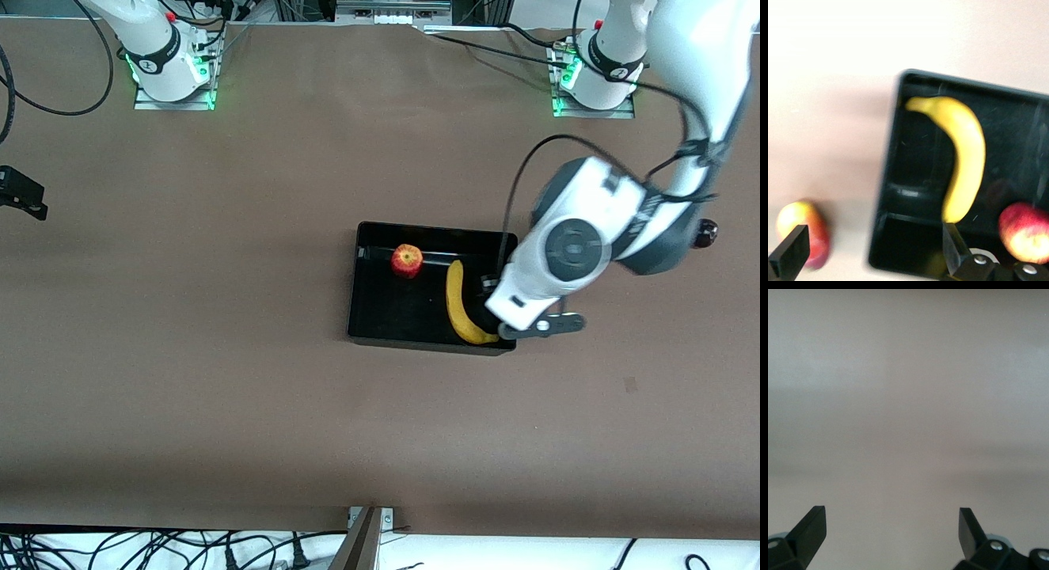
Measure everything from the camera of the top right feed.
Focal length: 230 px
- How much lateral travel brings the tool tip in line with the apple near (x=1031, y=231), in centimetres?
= right: 19.5
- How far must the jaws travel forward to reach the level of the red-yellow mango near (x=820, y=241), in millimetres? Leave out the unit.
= 181
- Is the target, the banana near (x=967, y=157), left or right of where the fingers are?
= right
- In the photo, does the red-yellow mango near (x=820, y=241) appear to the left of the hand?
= Yes
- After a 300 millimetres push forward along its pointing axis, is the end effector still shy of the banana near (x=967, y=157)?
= No
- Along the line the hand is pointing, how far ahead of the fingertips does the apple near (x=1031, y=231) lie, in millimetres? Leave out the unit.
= 129
